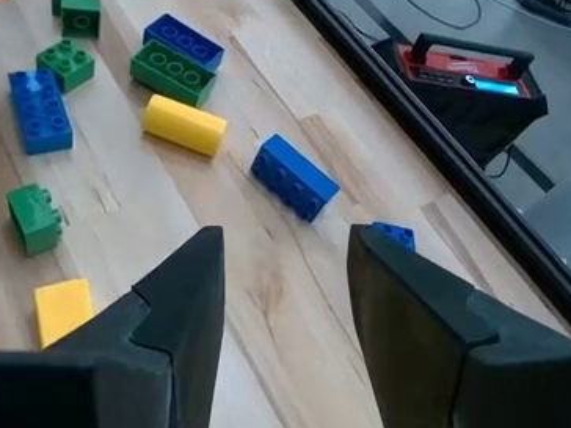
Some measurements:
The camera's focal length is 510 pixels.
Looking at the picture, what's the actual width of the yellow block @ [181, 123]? 3 centimetres.
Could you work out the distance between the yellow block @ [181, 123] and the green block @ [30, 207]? 13 centimetres.
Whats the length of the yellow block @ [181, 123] 6 centimetres.
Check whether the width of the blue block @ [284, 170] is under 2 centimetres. Nope.
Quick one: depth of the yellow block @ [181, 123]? 38 centimetres.
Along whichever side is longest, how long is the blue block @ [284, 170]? 6 centimetres.
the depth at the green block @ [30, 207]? 31 centimetres.
